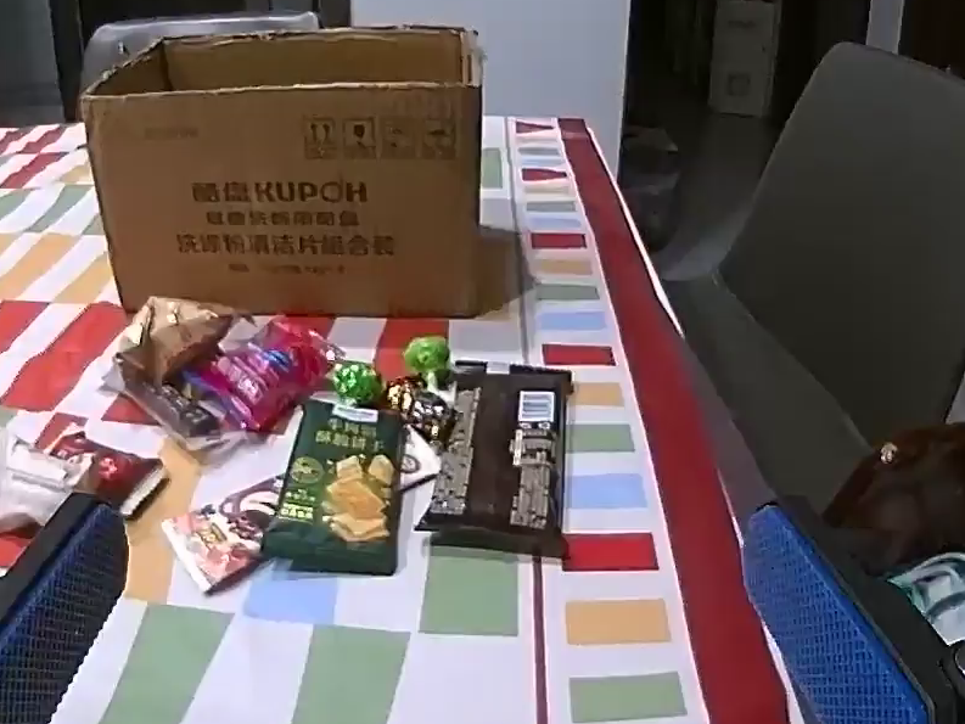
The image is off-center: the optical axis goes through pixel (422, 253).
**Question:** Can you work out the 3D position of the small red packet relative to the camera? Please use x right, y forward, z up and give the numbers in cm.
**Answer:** (-9.0, 29.1, -10.8)

